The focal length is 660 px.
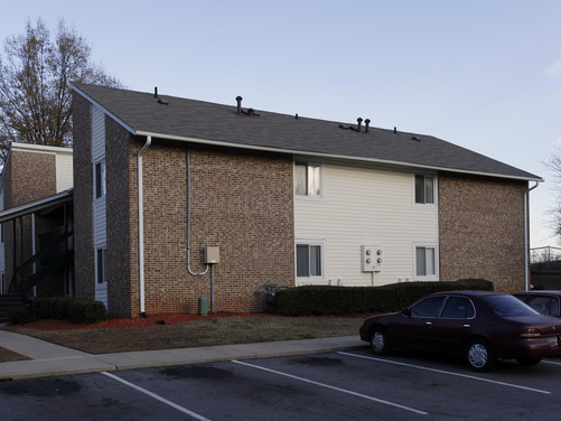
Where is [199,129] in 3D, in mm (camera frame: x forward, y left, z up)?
(21086, 2595, 2612)

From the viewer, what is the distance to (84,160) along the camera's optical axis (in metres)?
23.9

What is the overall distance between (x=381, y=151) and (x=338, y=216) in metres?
3.77

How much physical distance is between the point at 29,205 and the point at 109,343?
1175 centimetres

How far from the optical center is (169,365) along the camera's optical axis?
12178 mm

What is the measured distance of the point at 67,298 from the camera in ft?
67.1

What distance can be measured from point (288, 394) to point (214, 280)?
10989 millimetres

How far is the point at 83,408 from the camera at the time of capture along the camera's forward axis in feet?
28.3

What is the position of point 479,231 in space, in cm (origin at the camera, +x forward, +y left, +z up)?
(2791, -840, -87)

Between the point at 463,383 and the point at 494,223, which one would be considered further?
the point at 494,223

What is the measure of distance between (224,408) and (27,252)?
2495 cm

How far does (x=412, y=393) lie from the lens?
9830 mm

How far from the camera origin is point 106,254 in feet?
69.9

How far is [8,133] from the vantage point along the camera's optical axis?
40567mm

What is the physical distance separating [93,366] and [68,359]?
3.78 ft

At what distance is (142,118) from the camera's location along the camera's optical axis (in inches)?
816

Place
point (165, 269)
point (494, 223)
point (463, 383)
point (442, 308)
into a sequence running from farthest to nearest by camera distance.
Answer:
point (494, 223) → point (165, 269) → point (442, 308) → point (463, 383)

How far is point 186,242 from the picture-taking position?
65.8 feet

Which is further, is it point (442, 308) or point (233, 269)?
point (233, 269)

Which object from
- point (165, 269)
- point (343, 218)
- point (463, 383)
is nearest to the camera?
point (463, 383)

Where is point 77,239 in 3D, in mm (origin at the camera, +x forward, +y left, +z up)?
(24401, 7575, -1067)

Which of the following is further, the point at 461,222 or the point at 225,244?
the point at 461,222

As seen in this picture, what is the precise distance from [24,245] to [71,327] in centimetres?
1440
